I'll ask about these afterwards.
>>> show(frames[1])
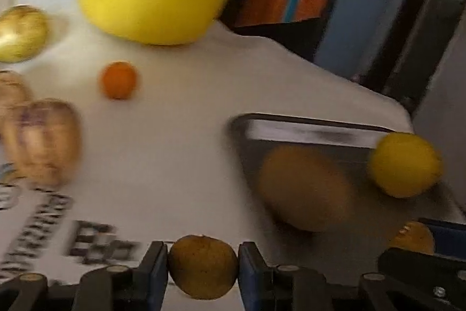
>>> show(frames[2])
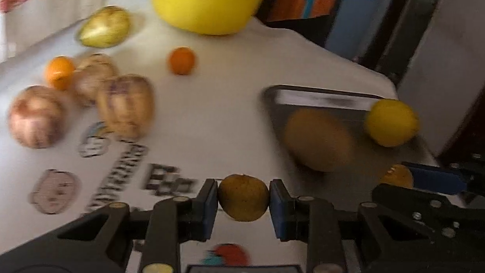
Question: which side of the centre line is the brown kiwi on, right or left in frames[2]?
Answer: right

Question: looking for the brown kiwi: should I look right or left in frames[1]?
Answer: right

